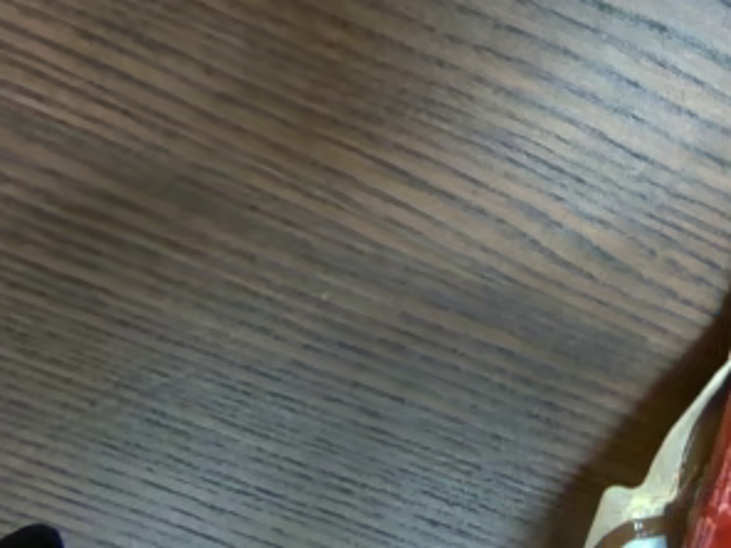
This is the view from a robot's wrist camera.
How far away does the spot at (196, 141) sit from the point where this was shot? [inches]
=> 6.3
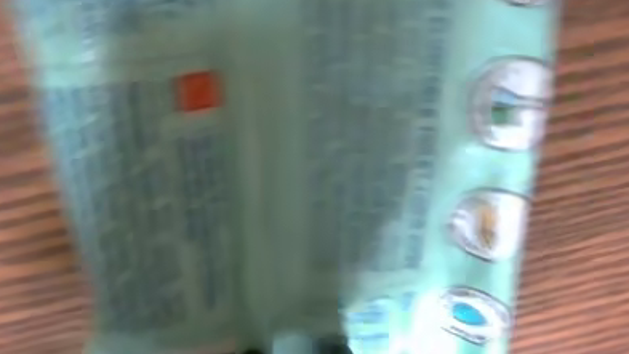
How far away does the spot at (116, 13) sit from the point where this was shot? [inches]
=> 3.3
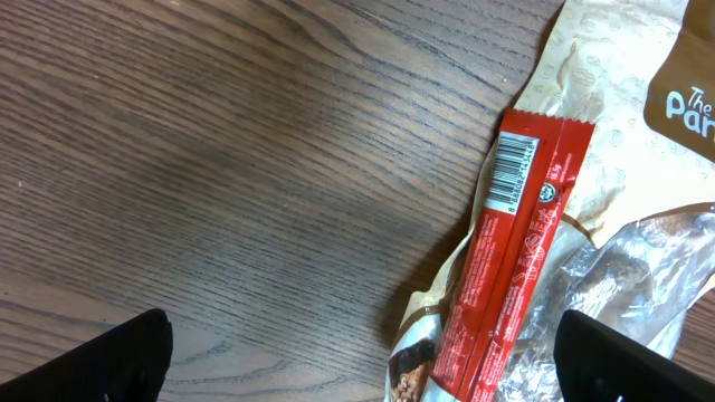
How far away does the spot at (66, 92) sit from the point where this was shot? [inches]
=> 5.7
